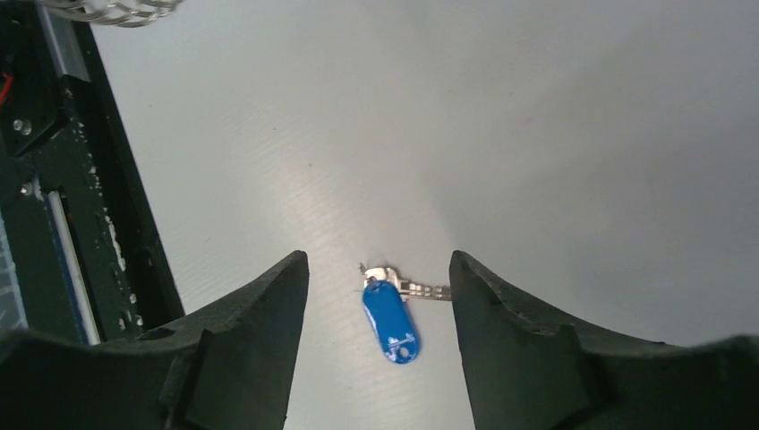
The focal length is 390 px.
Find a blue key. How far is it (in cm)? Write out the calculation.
Pixel: (391, 322)
Edges: (373, 281), (408, 362)
Span in pixels = sqrt((408 - 373)^2 + (362 - 281)^2) = 88 px
Physical span: about 4.9 cm
Depth = focal length * physical span / span in pixels = 390 * 4.9 / 88 = 21.7 cm
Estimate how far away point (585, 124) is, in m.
0.192
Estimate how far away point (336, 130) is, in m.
0.239
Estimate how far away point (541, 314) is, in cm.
8.6
